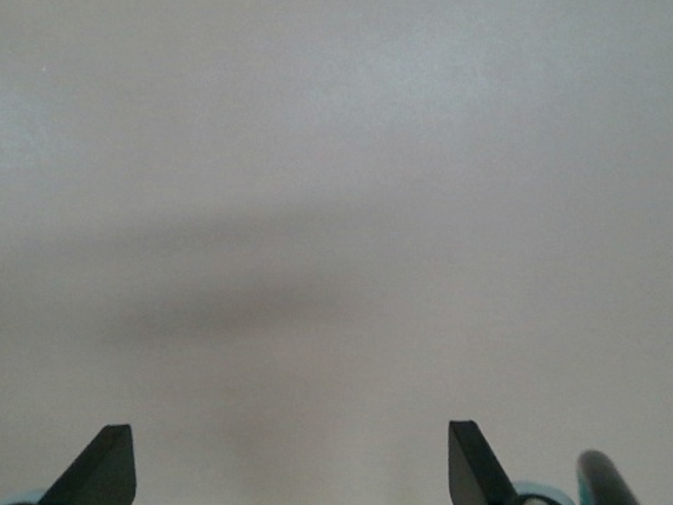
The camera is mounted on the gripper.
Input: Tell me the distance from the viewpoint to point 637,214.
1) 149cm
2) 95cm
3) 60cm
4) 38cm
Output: 3
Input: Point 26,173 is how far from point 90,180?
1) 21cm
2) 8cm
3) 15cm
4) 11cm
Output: 2
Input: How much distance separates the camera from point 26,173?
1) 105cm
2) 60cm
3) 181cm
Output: 2
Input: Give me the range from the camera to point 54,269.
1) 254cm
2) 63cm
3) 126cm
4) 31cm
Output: 2
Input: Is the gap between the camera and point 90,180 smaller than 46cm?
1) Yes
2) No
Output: 2
